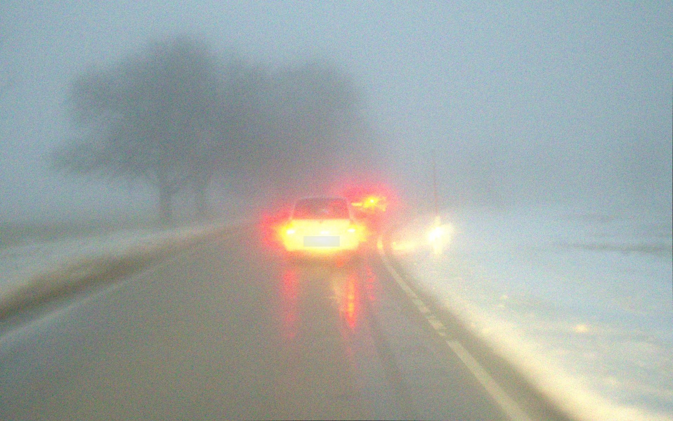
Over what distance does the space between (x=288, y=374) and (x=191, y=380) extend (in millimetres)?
892

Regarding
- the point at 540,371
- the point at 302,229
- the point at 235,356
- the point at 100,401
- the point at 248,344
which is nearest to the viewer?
the point at 100,401

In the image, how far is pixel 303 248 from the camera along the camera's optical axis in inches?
942

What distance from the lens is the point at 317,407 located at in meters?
8.44

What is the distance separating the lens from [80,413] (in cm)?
813

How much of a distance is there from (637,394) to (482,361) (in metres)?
2.39

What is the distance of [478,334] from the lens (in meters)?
13.0

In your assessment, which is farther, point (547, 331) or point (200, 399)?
point (547, 331)

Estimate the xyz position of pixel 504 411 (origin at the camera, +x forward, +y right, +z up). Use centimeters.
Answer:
(848, 120, -144)

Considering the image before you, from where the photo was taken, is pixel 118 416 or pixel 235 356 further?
pixel 235 356

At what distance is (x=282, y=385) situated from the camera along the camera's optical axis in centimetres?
944

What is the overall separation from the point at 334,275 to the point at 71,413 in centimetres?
1582

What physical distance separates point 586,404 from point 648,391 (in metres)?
0.65

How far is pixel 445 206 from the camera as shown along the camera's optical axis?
2400 cm

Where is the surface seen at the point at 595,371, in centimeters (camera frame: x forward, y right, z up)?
(951, 207, -130)

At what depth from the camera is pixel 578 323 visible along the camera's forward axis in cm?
1307

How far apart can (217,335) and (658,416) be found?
233 inches

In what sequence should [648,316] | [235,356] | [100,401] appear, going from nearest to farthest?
[100,401]
[235,356]
[648,316]

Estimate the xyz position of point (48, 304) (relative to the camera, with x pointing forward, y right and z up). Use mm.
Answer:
(15931, -3795, -1294)

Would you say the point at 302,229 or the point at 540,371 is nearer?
the point at 540,371

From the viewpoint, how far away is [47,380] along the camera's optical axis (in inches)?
369

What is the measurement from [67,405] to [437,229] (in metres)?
16.1

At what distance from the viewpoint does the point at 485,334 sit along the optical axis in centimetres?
1288
